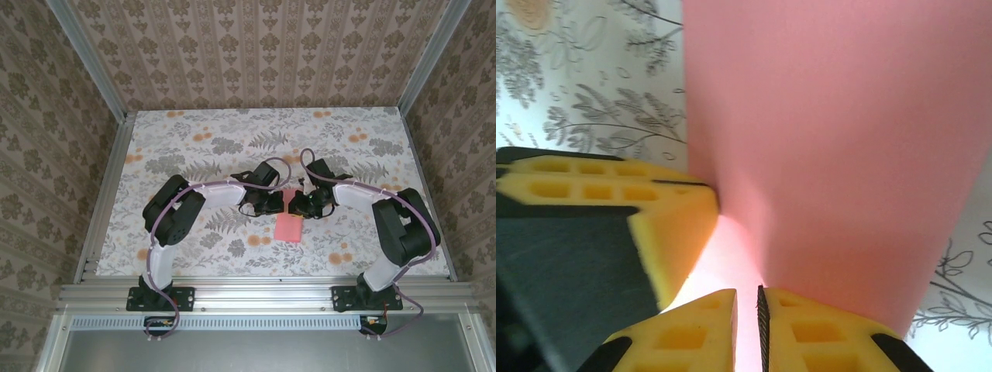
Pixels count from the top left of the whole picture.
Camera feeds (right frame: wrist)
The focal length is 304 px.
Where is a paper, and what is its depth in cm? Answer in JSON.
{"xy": [829, 132], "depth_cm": 8.1}
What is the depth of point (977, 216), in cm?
7.2
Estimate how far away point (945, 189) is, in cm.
7.2
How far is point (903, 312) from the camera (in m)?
0.089
